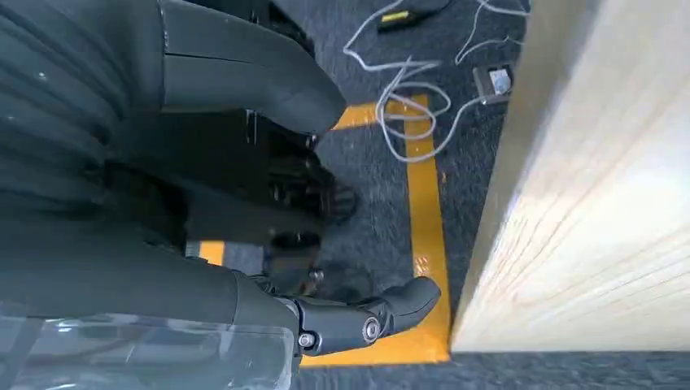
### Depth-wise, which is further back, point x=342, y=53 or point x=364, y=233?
point x=342, y=53

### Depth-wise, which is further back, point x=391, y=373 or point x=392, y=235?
point x=392, y=235

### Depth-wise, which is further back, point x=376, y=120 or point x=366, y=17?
point x=366, y=17

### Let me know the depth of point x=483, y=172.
752 millimetres

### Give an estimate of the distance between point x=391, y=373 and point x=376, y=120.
555 millimetres

